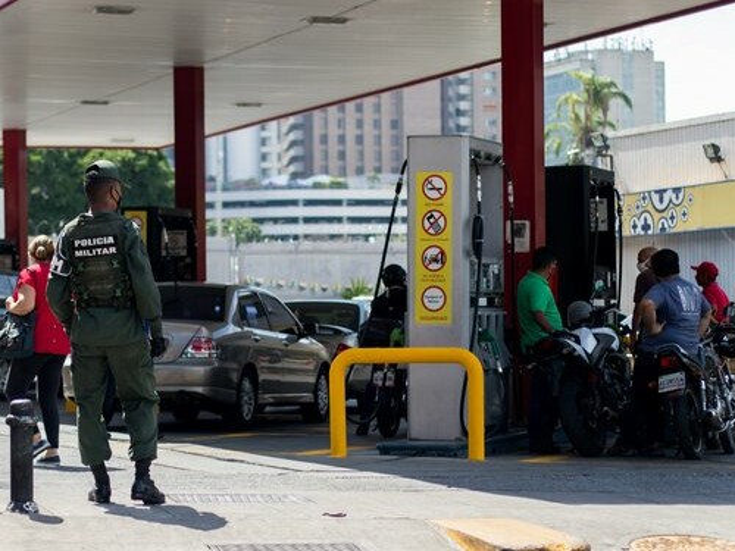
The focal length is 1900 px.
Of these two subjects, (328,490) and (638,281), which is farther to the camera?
(638,281)

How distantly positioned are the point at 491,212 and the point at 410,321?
76.1 inches

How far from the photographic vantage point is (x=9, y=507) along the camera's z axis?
10.5 m

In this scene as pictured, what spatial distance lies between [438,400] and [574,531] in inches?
207

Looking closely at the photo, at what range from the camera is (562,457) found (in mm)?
15874

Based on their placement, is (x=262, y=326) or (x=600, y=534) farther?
(x=262, y=326)

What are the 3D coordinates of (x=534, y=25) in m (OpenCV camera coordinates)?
(1.62, -2.43, 18.51)

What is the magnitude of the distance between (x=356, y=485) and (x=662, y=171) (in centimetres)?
3018

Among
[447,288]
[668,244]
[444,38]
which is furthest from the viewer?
[668,244]

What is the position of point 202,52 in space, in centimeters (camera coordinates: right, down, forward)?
(-224, -302, 2565)

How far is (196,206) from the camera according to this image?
28148 mm

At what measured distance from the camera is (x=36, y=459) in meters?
14.6

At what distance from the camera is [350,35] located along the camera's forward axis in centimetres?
2452

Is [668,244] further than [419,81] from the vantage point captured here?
Yes

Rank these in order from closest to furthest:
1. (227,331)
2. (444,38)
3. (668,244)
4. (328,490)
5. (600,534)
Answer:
(600,534) → (328,490) → (227,331) → (444,38) → (668,244)

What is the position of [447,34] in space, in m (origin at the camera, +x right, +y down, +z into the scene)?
(1.03, -3.10, 24.47)

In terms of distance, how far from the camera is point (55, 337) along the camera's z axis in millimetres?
14586

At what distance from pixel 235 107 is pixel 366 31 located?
32.3 feet

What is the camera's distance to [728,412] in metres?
16.1

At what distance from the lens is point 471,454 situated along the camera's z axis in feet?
49.6

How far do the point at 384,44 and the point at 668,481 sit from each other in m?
13.0

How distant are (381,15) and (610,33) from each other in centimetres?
360

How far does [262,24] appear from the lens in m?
23.2
